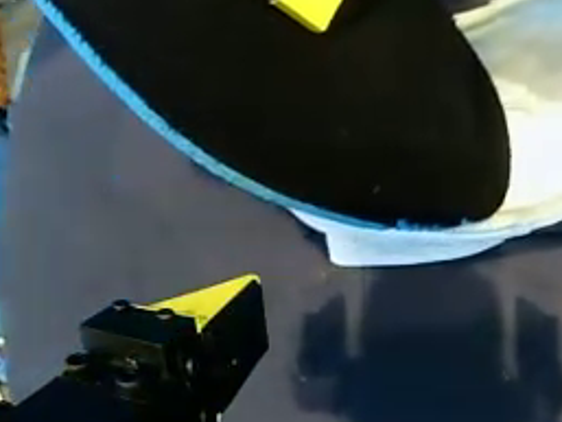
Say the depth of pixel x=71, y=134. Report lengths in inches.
Approximately 12.0 inches.
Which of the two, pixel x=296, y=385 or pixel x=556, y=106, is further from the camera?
Looks like pixel x=296, y=385.
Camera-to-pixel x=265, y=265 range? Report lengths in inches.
9.7 inches or so.
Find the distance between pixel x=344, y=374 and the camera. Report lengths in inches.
Looks like 8.9 inches.
